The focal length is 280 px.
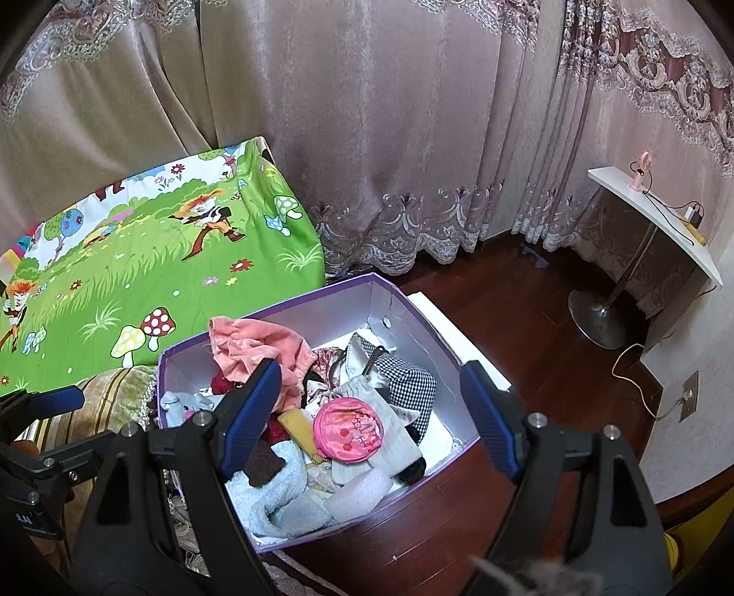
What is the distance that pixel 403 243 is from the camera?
105.4cm

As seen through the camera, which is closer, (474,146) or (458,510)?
(458,510)

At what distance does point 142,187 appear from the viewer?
1.820ft

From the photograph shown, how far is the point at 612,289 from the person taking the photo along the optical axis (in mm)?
1195

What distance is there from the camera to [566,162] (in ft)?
3.533

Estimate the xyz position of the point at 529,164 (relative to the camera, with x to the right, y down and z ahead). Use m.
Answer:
(0.812, -0.619, 1.193)

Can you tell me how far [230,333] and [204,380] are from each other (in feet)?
0.385

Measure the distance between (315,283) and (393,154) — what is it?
1.977ft

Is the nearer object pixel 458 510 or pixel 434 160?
pixel 458 510

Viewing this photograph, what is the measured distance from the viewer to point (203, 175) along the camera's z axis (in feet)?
2.007

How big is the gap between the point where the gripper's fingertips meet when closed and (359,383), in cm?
20.3

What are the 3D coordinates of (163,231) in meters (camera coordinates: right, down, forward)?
(-0.413, -0.107, 0.444)

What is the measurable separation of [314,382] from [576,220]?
1.596 metres

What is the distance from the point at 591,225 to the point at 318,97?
1.532 m

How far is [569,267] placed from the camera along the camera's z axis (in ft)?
4.726

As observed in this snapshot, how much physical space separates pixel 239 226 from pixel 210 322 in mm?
245

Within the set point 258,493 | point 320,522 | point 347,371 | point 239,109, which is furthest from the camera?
point 239,109

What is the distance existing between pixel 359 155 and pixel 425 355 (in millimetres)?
644

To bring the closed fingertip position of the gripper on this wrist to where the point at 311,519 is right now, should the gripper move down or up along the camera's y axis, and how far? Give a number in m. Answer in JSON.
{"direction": "down", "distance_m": 0.184}

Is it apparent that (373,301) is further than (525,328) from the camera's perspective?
No

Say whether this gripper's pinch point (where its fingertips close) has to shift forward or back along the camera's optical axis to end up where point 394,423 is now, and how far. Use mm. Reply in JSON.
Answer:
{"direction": "forward", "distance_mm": 147}

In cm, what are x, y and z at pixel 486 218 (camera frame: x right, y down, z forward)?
(54.4, -31.3, 123.0)

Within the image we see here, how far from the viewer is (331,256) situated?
990 millimetres

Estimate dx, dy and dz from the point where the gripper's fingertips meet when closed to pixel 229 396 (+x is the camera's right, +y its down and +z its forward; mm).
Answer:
(-51, 3, -45)

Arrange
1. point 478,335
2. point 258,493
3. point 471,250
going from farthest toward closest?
point 471,250
point 478,335
point 258,493

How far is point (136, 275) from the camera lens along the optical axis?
351mm

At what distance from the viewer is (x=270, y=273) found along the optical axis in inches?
14.52
